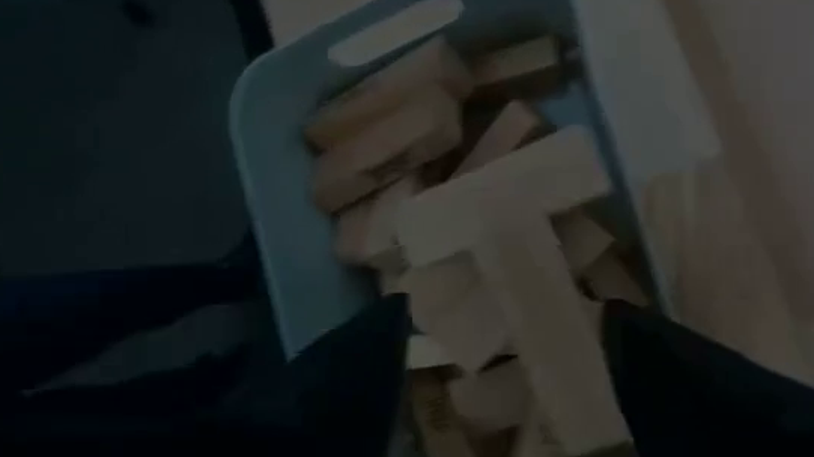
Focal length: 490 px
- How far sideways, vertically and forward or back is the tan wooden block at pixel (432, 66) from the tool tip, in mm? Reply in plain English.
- Looks like 24 millimetres to the left, 48 millimetres up and 115 millimetres forward.
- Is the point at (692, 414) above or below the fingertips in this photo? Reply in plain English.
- In the photo, the point at (692, 414) is below the fingertips.
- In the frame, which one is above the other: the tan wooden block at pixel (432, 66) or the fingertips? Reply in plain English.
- The tan wooden block at pixel (432, 66) appears above the fingertips in the frame.
